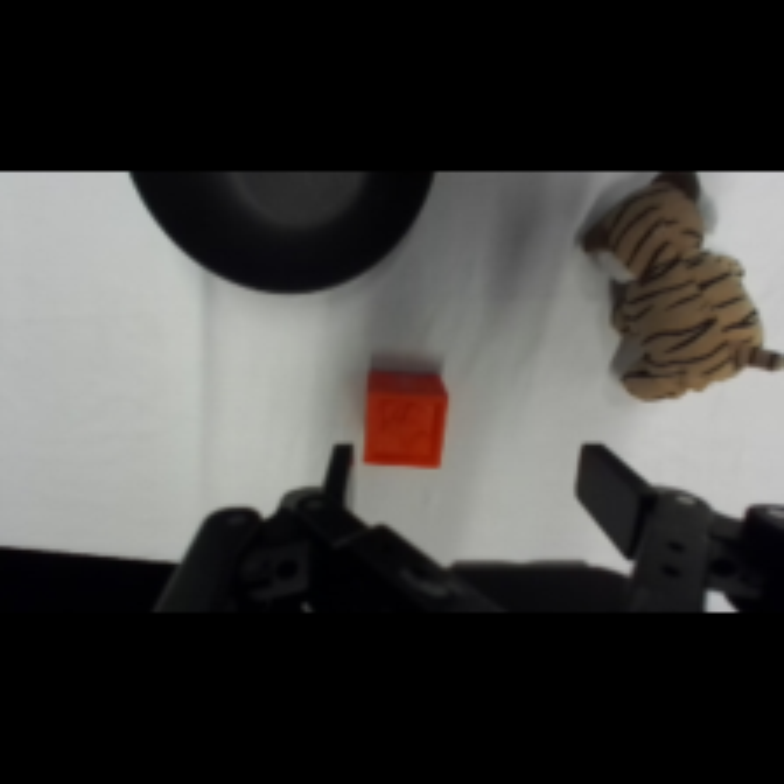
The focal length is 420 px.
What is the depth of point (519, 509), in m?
0.376
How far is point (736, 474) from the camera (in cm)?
36.6
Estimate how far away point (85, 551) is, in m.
0.394
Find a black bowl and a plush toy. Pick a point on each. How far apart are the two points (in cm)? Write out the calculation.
Black bowl: pixel (281, 225), depth ≈ 29.6 cm
Plush toy: pixel (673, 288), depth ≈ 25.3 cm
Difference in the image plane ≈ 25.2 cm
Depth difference = 29.6 − 25.3 = 4.3 cm
Distance = √(difference in the image plane² + depth difference²) = √(25.2² + 4.3²) = 25.6 cm
